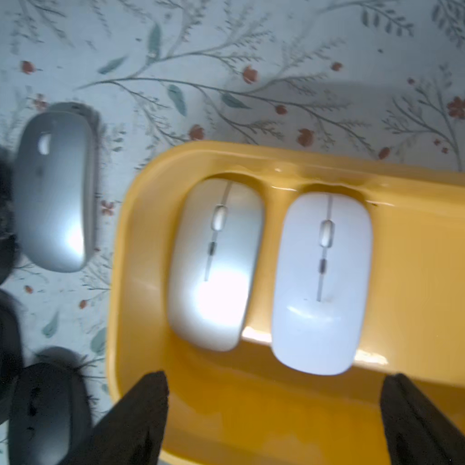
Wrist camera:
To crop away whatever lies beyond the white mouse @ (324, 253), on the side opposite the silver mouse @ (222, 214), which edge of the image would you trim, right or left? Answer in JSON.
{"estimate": "right"}
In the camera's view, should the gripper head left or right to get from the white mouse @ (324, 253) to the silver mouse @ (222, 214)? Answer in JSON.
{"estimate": "left"}
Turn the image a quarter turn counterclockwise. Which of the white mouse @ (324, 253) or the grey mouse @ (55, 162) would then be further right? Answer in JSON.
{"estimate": "the white mouse"}
